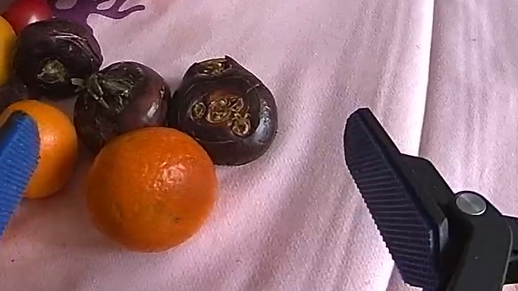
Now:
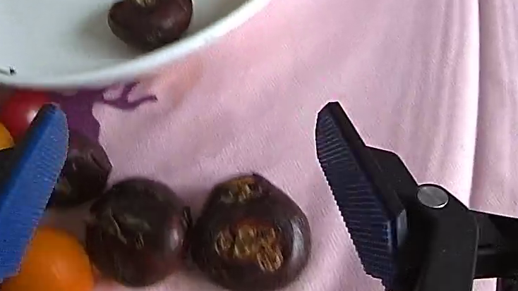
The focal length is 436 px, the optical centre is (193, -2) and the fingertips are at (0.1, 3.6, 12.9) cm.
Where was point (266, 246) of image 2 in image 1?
[236, 113]
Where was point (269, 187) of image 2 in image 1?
[240, 68]
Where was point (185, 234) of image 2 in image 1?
[164, 103]
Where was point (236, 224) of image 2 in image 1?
[209, 95]
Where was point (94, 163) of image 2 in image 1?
[87, 47]
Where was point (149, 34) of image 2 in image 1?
out of view
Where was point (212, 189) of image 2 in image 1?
[189, 68]
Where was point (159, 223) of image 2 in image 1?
[140, 91]
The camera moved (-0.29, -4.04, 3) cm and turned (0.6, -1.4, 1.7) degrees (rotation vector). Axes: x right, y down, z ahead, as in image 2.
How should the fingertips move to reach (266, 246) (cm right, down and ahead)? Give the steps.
Match in image 1: (236, 113)
Lens distortion: too large to triangulate
Depth ~ 12.9 cm
Right of the camera ~ 2.5 cm
Down from the camera ~ 8.4 cm
Offset = (right, down, depth) - fingertips = (2.5, 8.4, 12.9) - (0.1, 3.6, 12.9) = (2.4, 4.8, 0.0) cm
Is that point where the fingertips would close? no
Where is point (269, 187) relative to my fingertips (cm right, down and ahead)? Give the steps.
Match in image 1: (240, 68)
Lens distortion: too large to triangulate
Depth ~ 14.6 cm
Right of the camera ~ 2.8 cm
Down from the camera ~ 6.8 cm
Offset = (right, down, depth) - fingertips = (2.8, 6.8, 14.6) - (0.1, 3.6, 12.9) = (2.7, 3.2, 1.7) cm
Is that point where the fingertips would close? no
